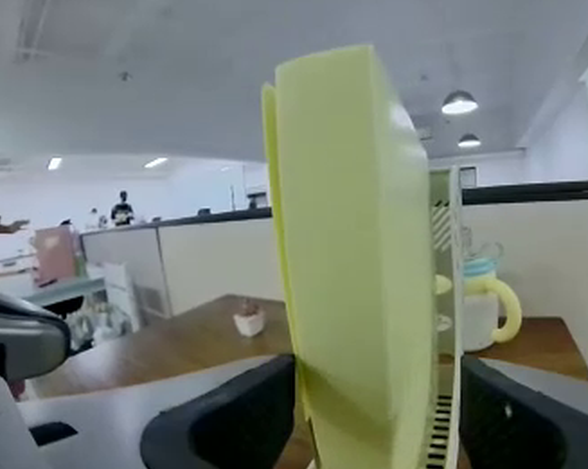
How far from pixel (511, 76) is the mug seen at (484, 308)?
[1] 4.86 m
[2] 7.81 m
1
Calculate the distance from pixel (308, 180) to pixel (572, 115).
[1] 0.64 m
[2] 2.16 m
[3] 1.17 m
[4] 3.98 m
4
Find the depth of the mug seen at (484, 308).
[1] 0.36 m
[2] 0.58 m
1
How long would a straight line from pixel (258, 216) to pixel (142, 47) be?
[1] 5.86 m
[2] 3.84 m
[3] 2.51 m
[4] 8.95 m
2
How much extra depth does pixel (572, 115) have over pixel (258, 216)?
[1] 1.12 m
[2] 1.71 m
1
